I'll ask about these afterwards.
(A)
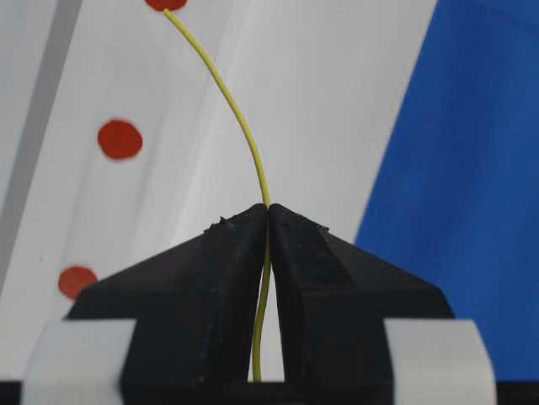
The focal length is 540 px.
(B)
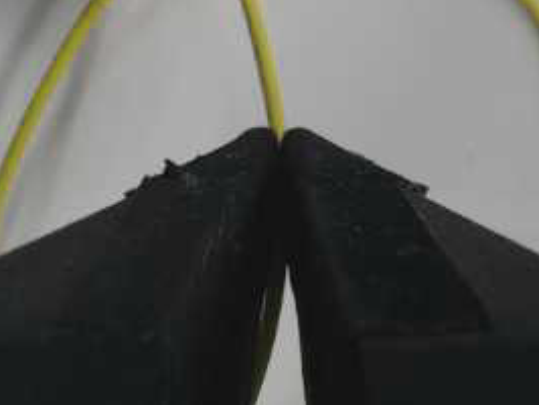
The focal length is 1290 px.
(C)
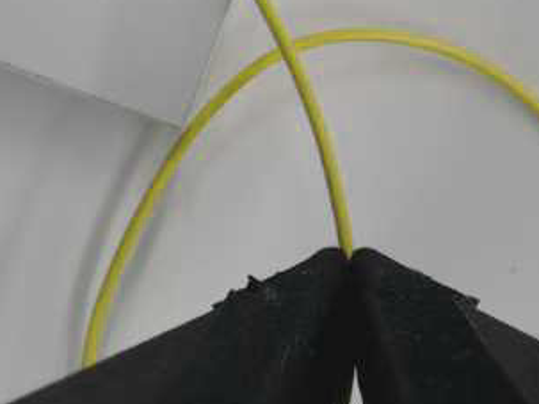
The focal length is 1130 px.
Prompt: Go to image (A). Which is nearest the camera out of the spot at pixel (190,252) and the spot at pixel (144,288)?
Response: the spot at pixel (144,288)

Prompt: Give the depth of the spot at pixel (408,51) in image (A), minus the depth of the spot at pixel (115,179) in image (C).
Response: 3.5 cm

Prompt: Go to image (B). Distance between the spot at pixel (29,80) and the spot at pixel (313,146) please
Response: 6.9 cm

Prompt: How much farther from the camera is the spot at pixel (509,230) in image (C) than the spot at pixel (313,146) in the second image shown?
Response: 7.7 cm

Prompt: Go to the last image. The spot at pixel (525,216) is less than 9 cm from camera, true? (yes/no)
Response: no

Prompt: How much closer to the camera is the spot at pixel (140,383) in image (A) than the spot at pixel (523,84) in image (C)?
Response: 15.4 cm

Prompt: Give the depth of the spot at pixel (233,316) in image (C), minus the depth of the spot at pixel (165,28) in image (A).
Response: -8.2 cm

